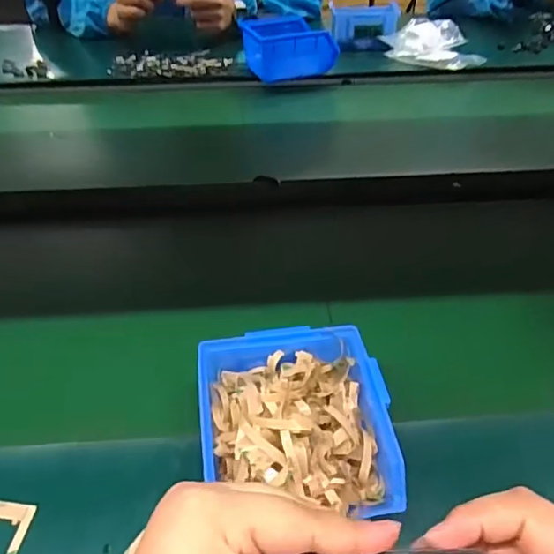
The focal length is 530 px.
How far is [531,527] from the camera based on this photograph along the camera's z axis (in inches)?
8.36

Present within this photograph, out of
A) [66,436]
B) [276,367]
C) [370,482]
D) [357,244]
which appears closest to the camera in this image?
[370,482]

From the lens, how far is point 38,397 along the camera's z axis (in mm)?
693

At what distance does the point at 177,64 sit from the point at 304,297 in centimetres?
45.4

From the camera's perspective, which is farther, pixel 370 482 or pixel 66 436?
pixel 66 436

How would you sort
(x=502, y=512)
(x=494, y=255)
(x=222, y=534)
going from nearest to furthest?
(x=222, y=534) → (x=502, y=512) → (x=494, y=255)

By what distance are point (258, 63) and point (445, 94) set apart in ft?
1.111

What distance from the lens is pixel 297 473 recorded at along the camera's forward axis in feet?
1.065

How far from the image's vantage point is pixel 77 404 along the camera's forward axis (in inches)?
28.88

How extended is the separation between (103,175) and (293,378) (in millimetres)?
1128

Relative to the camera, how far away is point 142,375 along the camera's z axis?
79.3 cm

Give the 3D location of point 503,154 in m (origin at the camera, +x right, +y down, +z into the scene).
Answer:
(0.430, -0.232, 1.000)

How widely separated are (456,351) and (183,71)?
0.641m

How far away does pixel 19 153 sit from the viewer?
49.58 inches

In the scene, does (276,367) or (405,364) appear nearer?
(276,367)

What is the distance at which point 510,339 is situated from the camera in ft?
2.599

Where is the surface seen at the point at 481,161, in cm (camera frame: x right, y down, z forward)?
(38.7, -21.8, 99.9)

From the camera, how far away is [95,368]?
0.752 metres

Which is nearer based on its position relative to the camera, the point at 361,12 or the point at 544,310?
the point at 544,310

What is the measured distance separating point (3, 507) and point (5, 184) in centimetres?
114.6

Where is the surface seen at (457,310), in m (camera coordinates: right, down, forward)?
(0.286, 0.054, 0.837)

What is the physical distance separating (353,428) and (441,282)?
545mm

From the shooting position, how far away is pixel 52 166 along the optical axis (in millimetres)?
1301
